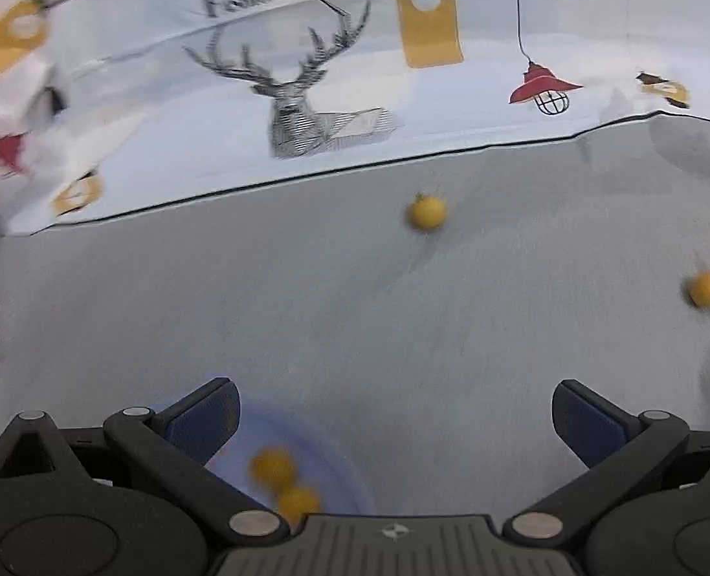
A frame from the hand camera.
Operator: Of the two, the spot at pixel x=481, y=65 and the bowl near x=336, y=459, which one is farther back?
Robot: spot at pixel x=481, y=65
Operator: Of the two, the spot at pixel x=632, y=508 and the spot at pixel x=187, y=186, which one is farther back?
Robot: spot at pixel x=187, y=186
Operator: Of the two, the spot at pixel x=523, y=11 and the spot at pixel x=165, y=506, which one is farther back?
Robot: spot at pixel x=523, y=11
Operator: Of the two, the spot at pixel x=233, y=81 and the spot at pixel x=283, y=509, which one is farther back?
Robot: spot at pixel x=233, y=81
